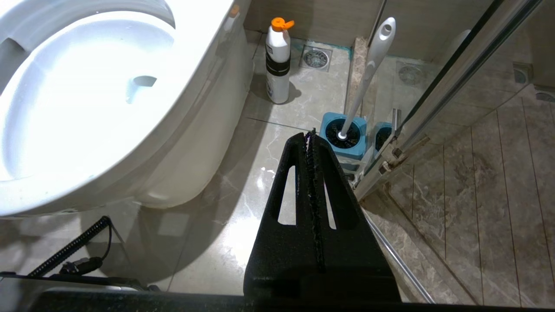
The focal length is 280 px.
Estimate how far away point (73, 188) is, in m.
0.304
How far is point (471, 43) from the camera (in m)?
0.245
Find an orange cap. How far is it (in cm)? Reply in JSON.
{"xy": [280, 26], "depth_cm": 58.9}
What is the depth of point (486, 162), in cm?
68.7
